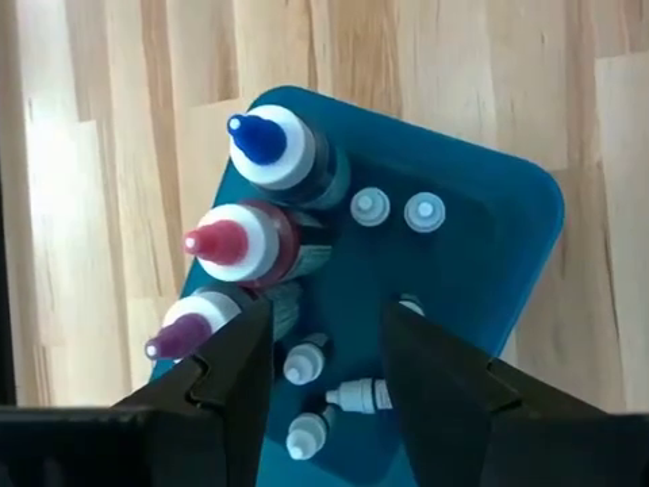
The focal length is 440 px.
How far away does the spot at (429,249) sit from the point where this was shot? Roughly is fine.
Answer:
22 centimeters.
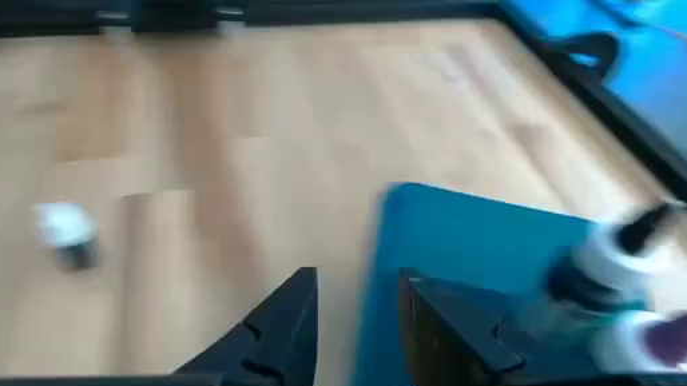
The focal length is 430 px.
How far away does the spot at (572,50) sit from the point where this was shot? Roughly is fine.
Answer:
45 centimeters.
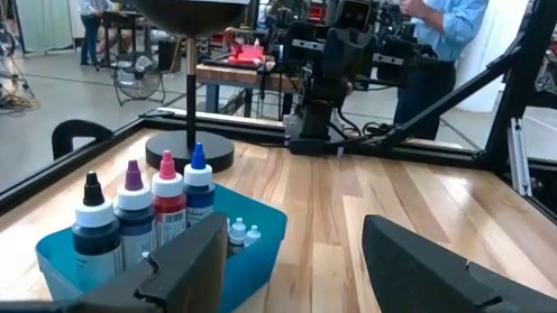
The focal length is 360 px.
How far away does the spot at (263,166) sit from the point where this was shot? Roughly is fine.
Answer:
64 centimeters.
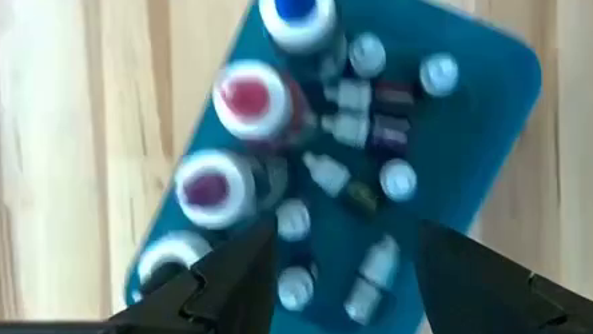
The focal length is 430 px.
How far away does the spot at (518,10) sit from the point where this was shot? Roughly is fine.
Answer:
23 centimeters.
